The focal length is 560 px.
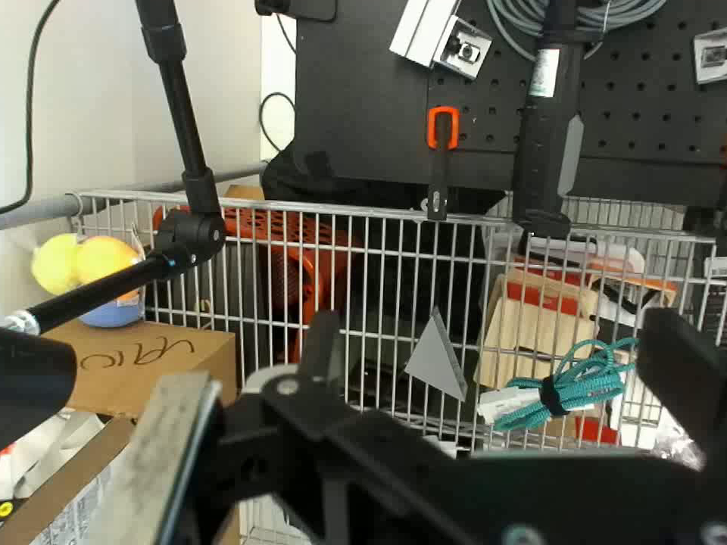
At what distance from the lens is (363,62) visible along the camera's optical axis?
22.76 inches

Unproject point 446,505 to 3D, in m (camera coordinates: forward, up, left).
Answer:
(0.076, -0.032, -0.012)

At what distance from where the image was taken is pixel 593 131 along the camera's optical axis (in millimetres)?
517

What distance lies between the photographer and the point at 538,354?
2.754 ft

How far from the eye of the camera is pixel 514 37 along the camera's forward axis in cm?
52.0

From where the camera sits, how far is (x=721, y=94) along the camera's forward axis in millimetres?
477

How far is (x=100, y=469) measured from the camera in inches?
19.74

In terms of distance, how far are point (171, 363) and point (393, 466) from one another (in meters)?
0.633

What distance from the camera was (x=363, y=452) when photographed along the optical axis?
0.089 metres

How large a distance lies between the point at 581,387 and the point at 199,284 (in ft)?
1.654

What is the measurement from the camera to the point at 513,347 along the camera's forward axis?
2.802ft

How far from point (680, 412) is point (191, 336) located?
684 mm

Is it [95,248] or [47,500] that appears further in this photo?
[95,248]

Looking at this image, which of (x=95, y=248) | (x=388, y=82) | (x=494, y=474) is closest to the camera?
(x=494, y=474)

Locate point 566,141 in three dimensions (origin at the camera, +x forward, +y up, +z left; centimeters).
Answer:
(49.4, 11.8, -18.4)

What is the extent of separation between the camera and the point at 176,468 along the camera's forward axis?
0.093 m

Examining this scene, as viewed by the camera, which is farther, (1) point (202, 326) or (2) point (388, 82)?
(1) point (202, 326)

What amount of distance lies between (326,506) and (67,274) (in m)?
0.742

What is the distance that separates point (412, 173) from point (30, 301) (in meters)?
0.555

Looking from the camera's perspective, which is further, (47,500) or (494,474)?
(47,500)

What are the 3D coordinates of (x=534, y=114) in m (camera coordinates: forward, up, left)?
(0.500, 0.144, -0.156)

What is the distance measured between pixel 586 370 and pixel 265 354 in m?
0.423

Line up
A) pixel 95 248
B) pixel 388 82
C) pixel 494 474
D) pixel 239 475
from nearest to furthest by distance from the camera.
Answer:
pixel 494 474
pixel 239 475
pixel 388 82
pixel 95 248
